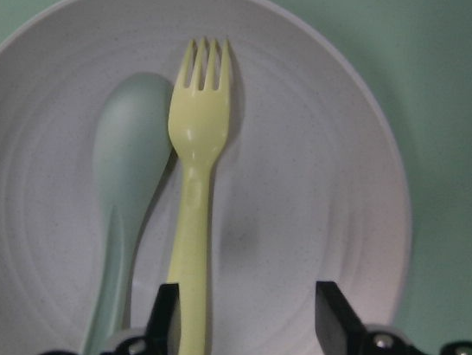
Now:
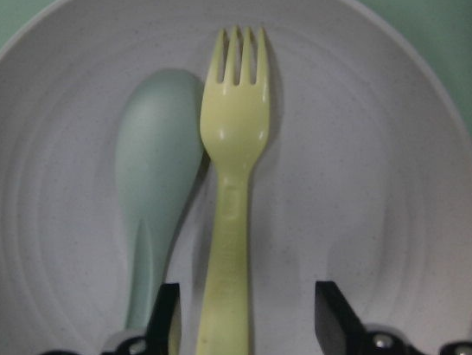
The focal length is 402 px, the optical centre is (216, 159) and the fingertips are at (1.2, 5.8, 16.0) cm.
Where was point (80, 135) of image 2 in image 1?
[64, 129]
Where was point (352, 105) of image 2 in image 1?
[303, 111]
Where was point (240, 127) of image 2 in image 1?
[204, 127]
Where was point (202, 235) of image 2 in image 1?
[168, 221]
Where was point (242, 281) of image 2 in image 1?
[202, 263]
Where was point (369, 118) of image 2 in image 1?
[318, 123]
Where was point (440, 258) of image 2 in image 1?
[373, 249]
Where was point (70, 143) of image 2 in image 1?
[54, 135]
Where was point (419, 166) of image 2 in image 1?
[358, 168]
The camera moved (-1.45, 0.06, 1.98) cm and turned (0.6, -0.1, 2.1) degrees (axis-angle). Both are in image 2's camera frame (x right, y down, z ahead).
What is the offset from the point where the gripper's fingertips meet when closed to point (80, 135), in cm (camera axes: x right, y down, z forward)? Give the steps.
In image 1: (64, 129)
Lens distortion: small
Corrected for the turn = (64, 129) rotated by (-0.6, 0.1, -2.1) degrees = (64, 139)
Shift in x = 64 - 80 = -16 px
Pixels from centre = 64 - 216 = -152 px
Depth = (focal length * move right - pixels from centre * move ahead) / shift = (402 * (-1.45) - (-152) * 1.98) / (-16) = (-582.9 - (-300.96)) / (-16) = -281.94 / (-16) = 17.6 cm
Right of the camera = (x - centre x) * depth / focal length = (80 - 216) * 17.6 / 402 = -6.0 cm
Down from the camera = (y - centre y) * depth / focal length = (135 - 159) * 17.6 / 402 = -1.1 cm
From the fingertips = (right, down, depth) - fingertips = (-6.0, -1.1, 17.6) - (1.2, 5.8, 16.0) = (-7.2, -6.9, 1.6) cm
Between the fingers? no
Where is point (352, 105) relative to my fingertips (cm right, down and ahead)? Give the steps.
In image 1: (303, 111)
Lens distortion: small
Corrected for the turn = (303, 111) rotated by (-0.6, 0.1, -2.1) degrees = (302, 112)
Shift in x = 302 - 352 = -50 px
Pixels from centre = 302 - 216 = 86 px
Depth = (focal length * move right - pixels from centre * move ahead) / shift = (402 * (-1.45) - 86 * 1.98) / (-50) = (-582.9 - 170.28) / (-50) = -753.18 / (-50) = 15.1 cm
Right of the camera = (x - centre x) * depth / focal length = (352 - 216) * 15.1 / 402 = 5.1 cm
Down from the camera = (y - centre y) * depth / focal length = (105 - 159) * 15.1 / 402 = -2.0 cm
From the fingertips = (right, down, depth) - fingertips = (5.1, -2.0, 15.1) - (1.2, 5.8, 16.0) = (3.9, -7.8, -0.9) cm
Between the fingers? no
